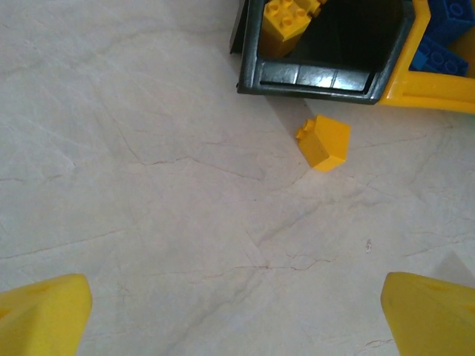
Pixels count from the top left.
If the goal is to get the loose yellow brick @ 324,140 nearer the photo's vertical midline, should I tap its left or right side?
1. left
2. right
Answer: 2. right
If grasping right here misses the loose yellow brick @ 324,140, was the gripper too far to the right or left in the camera view?
1. left
2. right
Answer: 1. left
Is the right half of the image free of the part of the yellow-orange plastic bin @ 438,96?
1. no
2. yes
Answer: 1. no
